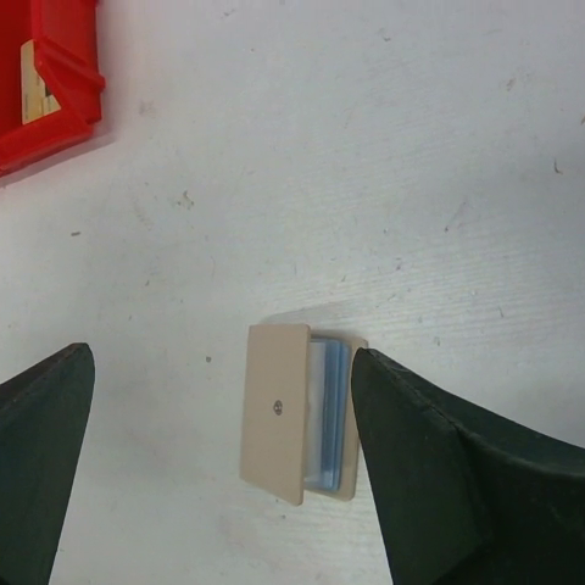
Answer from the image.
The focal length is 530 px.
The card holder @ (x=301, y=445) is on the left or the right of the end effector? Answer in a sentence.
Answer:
To reach the card holder @ (x=301, y=445), the hand has to go right.
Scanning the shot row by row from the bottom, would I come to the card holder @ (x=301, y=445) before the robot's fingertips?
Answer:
Yes.
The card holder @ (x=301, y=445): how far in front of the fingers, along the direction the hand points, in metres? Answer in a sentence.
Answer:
The card holder @ (x=301, y=445) lies ahead of the gripper tips, along the gripper axis, by 0.044 metres.
